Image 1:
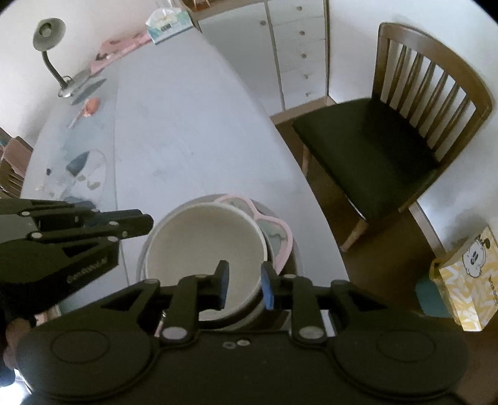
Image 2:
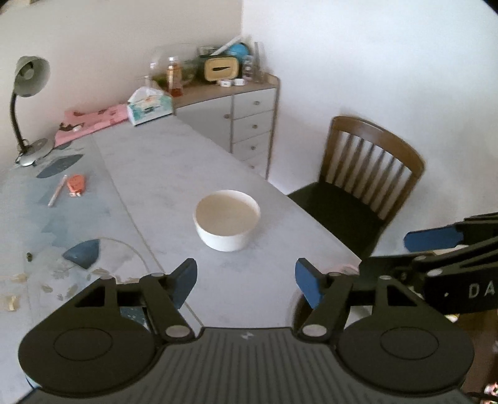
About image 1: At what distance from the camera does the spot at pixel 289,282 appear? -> 3.8 in
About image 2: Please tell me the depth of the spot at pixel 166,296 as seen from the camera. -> 3.1 in
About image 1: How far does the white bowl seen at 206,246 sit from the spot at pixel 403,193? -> 25.4 in
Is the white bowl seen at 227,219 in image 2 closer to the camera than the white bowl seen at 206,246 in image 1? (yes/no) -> no
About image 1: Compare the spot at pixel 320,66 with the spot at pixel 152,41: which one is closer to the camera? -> the spot at pixel 152,41
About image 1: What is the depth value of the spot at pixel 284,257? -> 8.2 in
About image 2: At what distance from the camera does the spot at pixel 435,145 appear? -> 26.6 in
